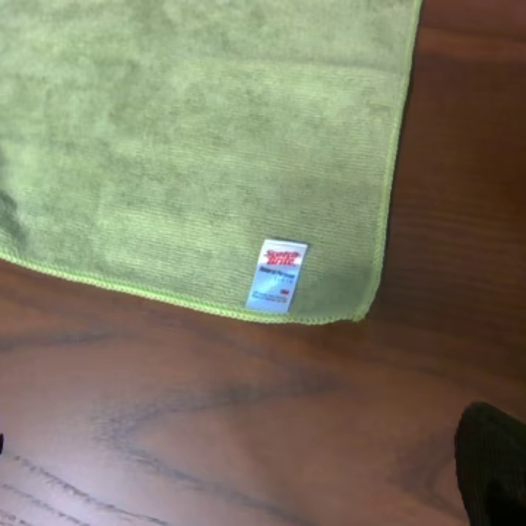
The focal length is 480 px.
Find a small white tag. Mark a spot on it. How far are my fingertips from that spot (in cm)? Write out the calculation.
Where the fingertips would meet: at (224, 435), depth ≈ 9.5 cm
Small white tag: at (282, 253), depth ≈ 23.4 cm
Forward = object depth - fingertip depth = 23.4 - 9.5 = 13.9 cm
Right of the fingertips ≈ 2.9 cm
Down from the fingertips ≈ -3.8 cm
Distance = √(forward² + right² + down²) = √(13.9² + 2.9² + (-3.8)²) = 14.7 cm
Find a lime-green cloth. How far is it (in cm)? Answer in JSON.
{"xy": [107, 138], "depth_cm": 26.3}
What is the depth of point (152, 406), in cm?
23.0
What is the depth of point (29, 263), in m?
0.242
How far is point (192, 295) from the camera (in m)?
0.233
